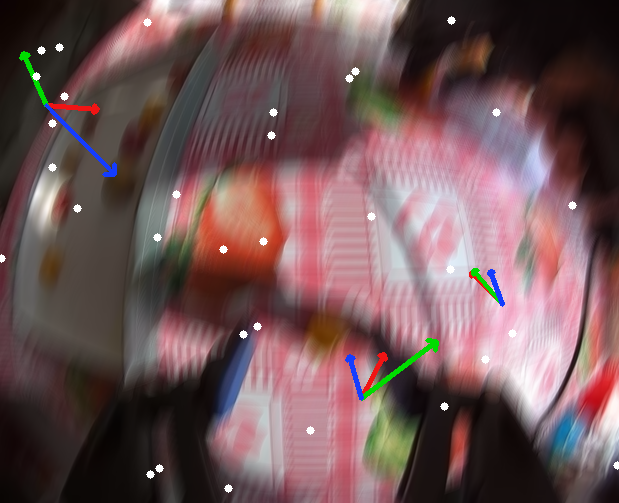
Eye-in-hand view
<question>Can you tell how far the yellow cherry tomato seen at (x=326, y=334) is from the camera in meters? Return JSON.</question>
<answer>{"value_m": 0.112}</answer>
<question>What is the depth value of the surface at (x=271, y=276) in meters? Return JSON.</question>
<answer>{"value_m": 0.131}</answer>
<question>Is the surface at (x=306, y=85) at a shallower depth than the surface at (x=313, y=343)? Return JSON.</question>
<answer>{"value": false}</answer>
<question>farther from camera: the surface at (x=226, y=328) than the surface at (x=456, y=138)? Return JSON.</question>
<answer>{"value": false}</answer>
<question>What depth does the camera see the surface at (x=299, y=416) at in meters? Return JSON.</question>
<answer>{"value_m": 0.116}</answer>
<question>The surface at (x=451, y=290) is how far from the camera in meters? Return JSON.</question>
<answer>{"value_m": 0.130}</answer>
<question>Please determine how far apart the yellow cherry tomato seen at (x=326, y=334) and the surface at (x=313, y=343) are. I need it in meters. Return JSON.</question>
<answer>{"value_m": 0.008}</answer>
